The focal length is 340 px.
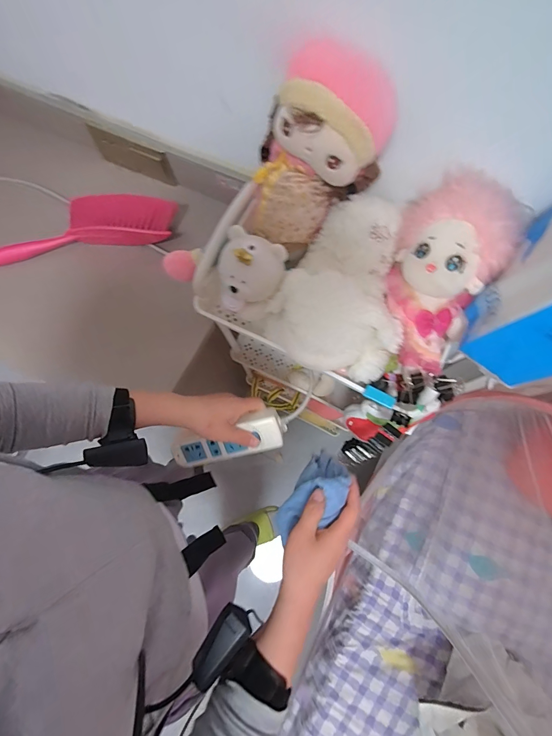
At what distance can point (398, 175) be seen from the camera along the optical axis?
2.551 ft

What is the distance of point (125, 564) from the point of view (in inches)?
11.20

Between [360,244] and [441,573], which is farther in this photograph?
[441,573]

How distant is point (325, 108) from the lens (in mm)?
343

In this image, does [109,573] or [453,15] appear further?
[453,15]

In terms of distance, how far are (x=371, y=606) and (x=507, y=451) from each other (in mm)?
426

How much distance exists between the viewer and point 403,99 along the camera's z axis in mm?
636

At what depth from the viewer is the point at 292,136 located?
1.252 feet

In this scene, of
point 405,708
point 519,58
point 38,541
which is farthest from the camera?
point 405,708

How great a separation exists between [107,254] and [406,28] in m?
0.634

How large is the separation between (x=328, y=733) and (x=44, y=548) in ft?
2.559

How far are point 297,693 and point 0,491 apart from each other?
2.753 ft

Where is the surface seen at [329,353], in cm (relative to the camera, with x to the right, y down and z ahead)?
(6.6, -1.7, 42.5)

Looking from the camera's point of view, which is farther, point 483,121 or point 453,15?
point 483,121

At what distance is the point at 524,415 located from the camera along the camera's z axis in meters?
0.635

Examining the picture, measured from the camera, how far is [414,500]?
76.0 centimetres

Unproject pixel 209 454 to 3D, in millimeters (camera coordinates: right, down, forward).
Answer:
(-99, 130, 518)

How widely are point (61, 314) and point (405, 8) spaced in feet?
2.624

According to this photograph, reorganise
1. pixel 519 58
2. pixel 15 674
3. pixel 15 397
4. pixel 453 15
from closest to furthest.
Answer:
pixel 15 674 → pixel 15 397 → pixel 453 15 → pixel 519 58

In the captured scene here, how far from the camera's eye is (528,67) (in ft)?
1.989

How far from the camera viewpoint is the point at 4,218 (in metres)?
0.708

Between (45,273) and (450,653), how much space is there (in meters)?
1.100

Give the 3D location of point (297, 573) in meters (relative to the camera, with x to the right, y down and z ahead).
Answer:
(0.023, 0.219, 0.368)
